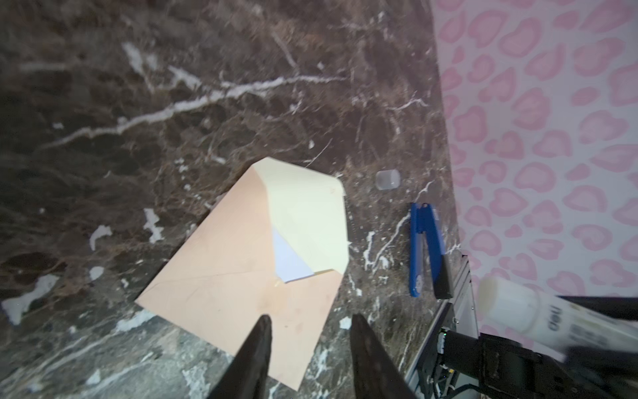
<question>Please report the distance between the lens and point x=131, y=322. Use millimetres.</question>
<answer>It's about 129 millimetres away.</answer>
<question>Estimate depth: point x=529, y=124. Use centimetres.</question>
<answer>I'd estimate 52.4 centimetres.</answer>
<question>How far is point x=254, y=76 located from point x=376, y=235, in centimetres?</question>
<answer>Around 24.0 centimetres, point to point.</answer>
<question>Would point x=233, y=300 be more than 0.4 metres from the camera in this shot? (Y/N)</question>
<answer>N.</answer>
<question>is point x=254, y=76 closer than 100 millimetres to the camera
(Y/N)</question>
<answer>N.</answer>
